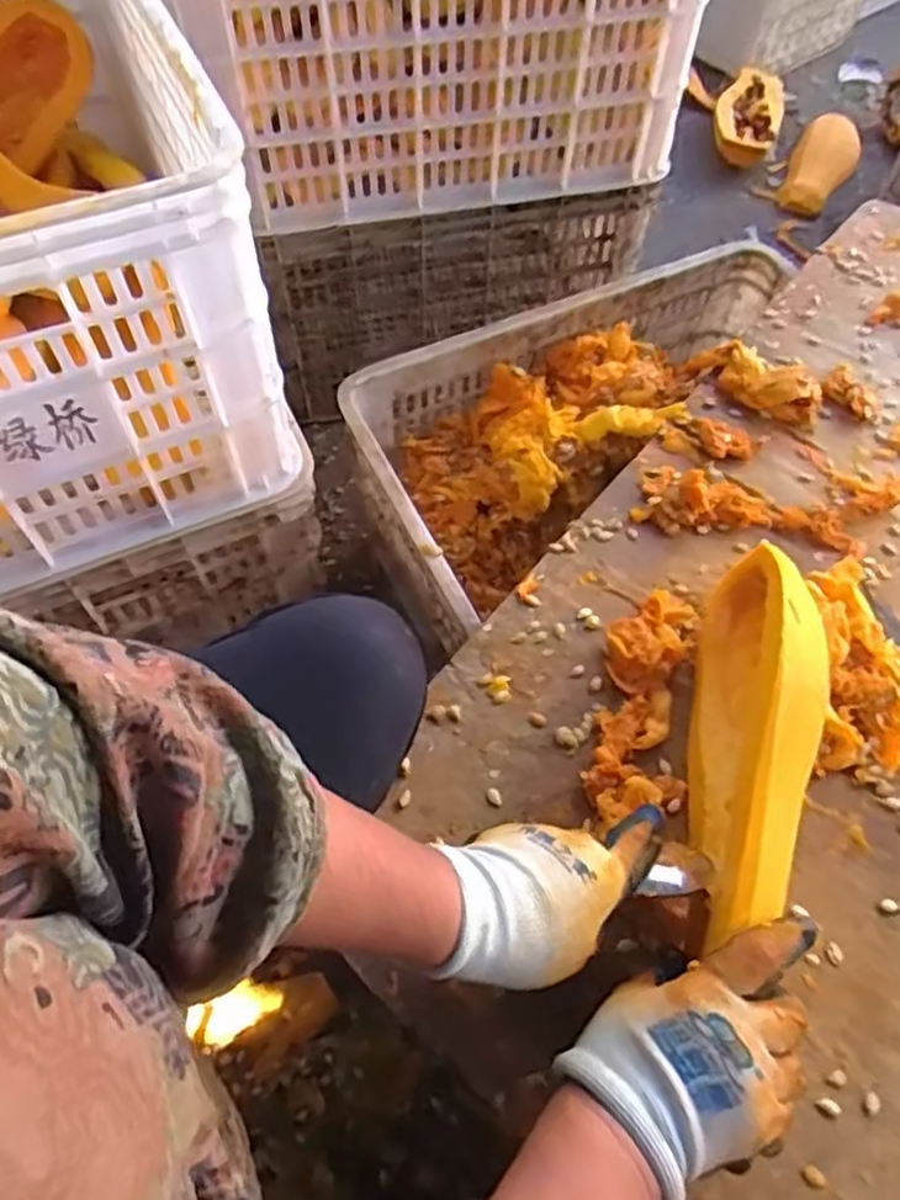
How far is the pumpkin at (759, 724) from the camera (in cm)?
50.5
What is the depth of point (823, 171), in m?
1.329
